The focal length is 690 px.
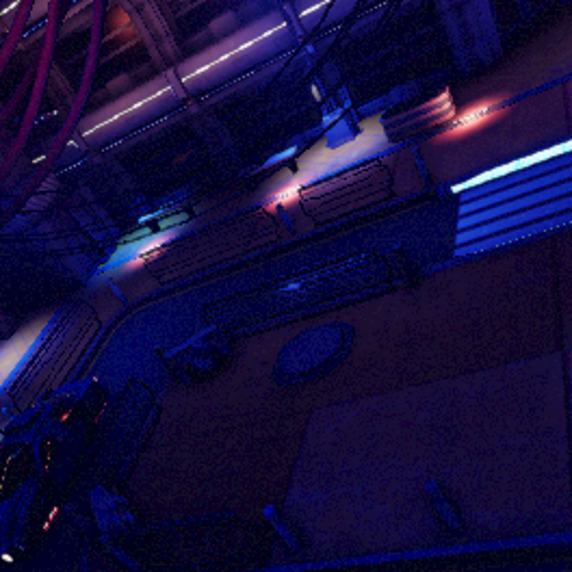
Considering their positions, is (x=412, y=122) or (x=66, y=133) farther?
(x=412, y=122)

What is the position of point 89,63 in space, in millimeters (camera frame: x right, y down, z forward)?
(-1900, -2054, 7377)

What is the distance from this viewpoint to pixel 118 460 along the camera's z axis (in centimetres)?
1660

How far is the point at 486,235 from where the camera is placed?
16706 millimetres

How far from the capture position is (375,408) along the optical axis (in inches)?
514

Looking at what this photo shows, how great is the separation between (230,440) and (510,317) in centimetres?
623

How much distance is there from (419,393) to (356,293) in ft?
15.4

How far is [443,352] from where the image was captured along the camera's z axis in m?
13.5

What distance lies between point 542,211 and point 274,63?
1337 centimetres

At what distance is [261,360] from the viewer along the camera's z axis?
658 inches

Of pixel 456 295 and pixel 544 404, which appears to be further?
pixel 456 295

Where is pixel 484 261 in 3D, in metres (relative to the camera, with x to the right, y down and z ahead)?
(4.34, -0.40, 15.46)

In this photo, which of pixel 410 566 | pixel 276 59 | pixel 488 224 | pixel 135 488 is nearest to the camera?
pixel 410 566

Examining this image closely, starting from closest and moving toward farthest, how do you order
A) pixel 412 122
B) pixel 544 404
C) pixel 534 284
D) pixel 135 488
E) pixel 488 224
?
pixel 544 404
pixel 534 284
pixel 135 488
pixel 488 224
pixel 412 122

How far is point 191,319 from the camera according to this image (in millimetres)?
21235

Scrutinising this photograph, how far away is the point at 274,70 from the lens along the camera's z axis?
26.7 meters

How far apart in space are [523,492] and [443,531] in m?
1.30

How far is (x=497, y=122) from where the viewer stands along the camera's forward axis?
2119 centimetres

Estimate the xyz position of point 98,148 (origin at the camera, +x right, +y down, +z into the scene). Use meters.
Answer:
(-7.61, -5.23, 30.20)

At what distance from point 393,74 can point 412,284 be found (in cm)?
1304

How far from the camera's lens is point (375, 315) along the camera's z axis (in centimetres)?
1583

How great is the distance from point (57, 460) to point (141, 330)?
23.5ft

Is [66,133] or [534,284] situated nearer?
[66,133]
